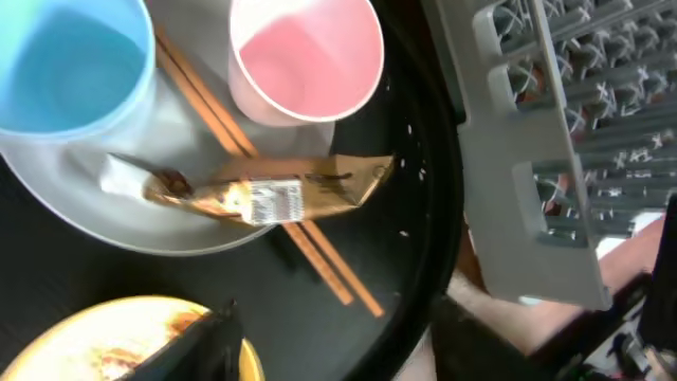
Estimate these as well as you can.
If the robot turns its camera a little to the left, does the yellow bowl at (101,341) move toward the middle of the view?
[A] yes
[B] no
A
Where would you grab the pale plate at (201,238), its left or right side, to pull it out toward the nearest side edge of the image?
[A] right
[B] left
B
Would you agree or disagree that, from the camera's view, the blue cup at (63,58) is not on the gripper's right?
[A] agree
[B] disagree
A
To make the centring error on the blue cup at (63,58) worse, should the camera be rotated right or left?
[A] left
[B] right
B
